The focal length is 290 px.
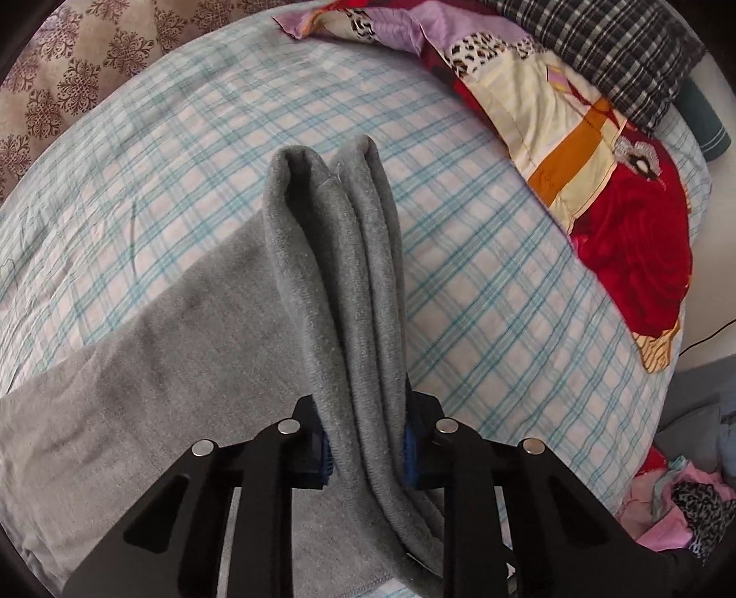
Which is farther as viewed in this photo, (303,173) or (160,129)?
(160,129)

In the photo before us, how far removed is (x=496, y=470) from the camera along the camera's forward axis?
63 millimetres

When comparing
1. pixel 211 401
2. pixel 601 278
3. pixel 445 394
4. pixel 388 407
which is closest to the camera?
pixel 388 407

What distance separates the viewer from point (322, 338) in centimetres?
8.8

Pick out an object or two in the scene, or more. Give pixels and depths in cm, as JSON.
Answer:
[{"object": "bed", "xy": [161, 138], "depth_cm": 19.7}, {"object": "grey pants", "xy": [332, 277], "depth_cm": 10.1}]

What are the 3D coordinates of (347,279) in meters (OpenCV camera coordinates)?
(-0.007, -0.007, 0.096)

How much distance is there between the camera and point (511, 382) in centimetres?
19.1

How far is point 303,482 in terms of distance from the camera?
6.7cm

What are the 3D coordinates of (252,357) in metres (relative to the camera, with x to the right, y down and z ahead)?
(-0.067, 0.034, 0.153)

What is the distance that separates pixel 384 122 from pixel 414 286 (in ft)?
0.534

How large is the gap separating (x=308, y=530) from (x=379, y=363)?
13.9 centimetres

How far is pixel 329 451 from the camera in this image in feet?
0.262

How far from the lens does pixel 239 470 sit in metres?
0.063

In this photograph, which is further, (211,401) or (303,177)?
(211,401)

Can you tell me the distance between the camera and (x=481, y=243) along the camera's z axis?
21.5 centimetres

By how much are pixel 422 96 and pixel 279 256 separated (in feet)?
0.910

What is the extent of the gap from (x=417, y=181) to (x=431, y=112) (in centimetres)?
10.5

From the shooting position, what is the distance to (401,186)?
0.709 ft
